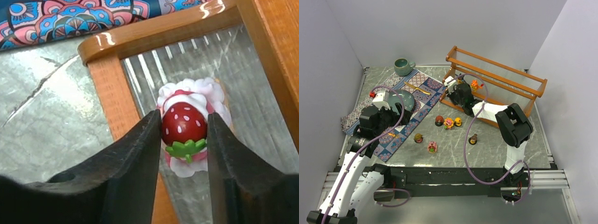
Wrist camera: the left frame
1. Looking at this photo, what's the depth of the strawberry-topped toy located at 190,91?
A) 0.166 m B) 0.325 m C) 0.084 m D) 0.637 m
A
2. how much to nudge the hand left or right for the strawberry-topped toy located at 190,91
Right: 0.003 m
